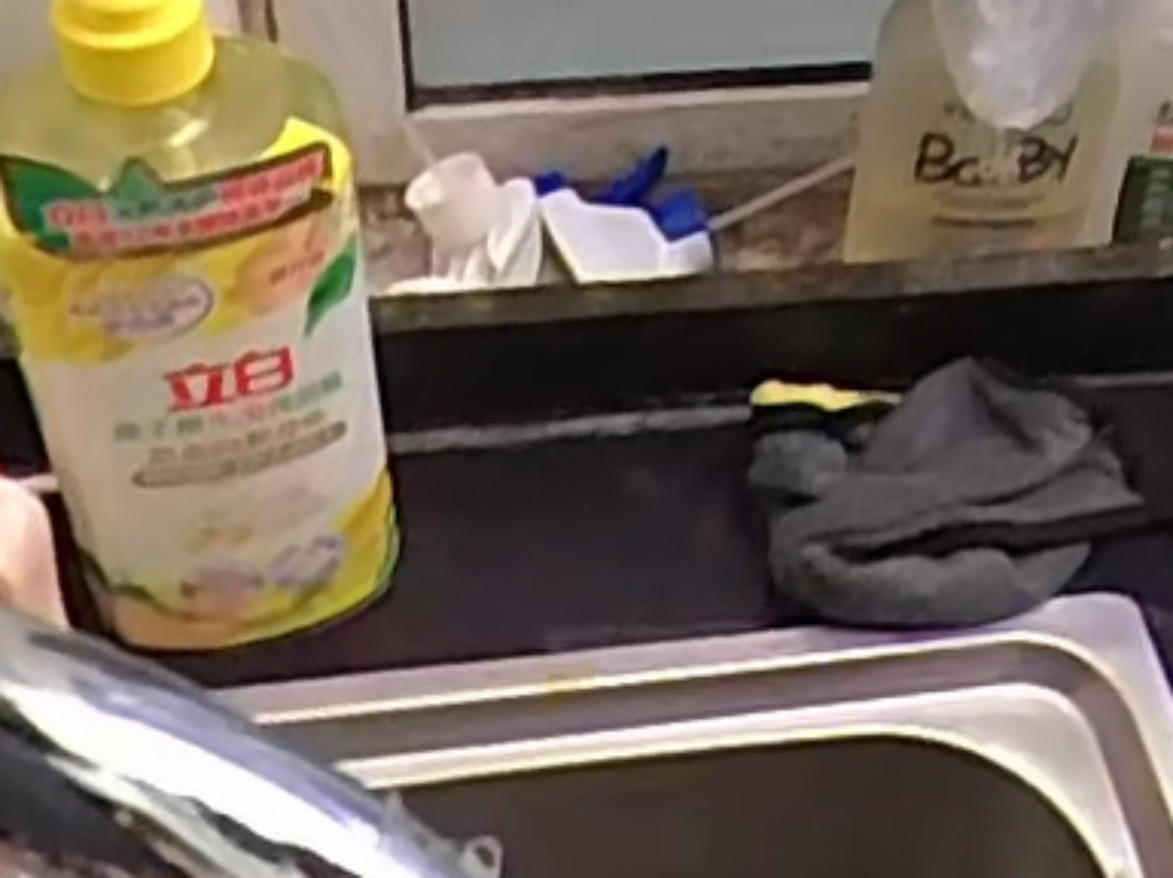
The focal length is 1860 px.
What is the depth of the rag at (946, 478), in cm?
62.5
